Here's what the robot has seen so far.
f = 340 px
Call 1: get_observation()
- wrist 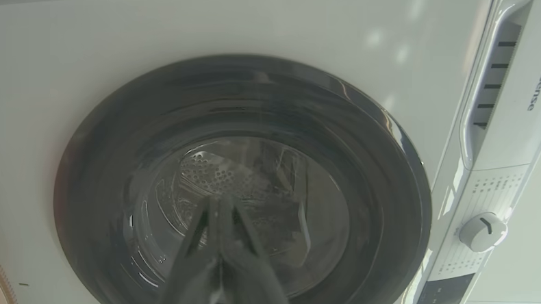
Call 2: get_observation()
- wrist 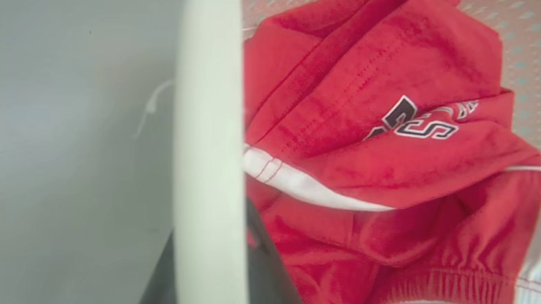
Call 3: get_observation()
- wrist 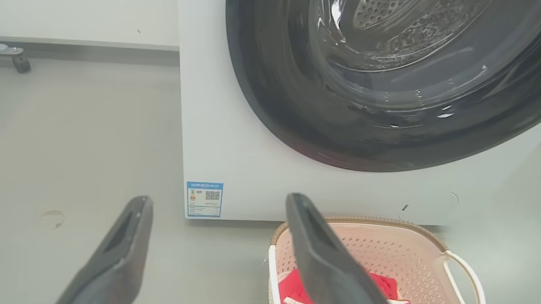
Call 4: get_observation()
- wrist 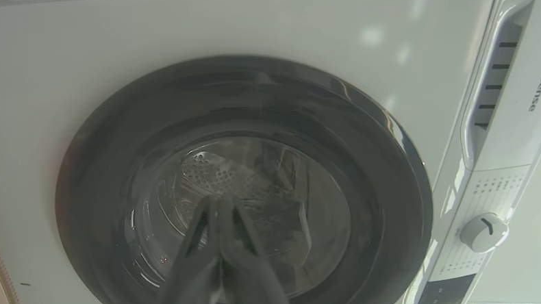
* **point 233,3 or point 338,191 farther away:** point 338,191
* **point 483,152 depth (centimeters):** 45.8
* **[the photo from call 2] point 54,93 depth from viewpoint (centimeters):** 29.0
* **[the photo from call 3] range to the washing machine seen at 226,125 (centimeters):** 51.5
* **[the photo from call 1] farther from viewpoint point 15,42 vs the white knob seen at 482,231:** white knob seen at 482,231
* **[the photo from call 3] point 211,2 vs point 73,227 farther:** point 73,227
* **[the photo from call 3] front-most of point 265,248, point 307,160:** point 307,160
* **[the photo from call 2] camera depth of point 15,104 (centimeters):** 28.0
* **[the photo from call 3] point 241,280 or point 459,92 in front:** point 459,92
